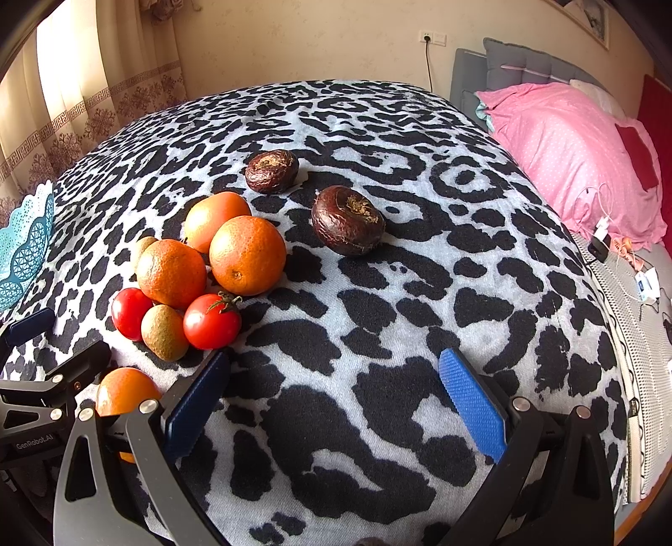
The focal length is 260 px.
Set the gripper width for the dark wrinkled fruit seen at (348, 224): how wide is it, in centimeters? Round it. Approx. 4 centimeters
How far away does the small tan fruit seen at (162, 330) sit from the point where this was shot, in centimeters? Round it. Approx. 10 centimeters
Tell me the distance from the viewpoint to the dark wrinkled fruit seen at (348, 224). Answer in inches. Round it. Approx. 5 inches
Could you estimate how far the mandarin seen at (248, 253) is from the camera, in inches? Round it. Approx. 4 inches
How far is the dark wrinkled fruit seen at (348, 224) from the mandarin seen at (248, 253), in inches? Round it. Approx. 2 inches
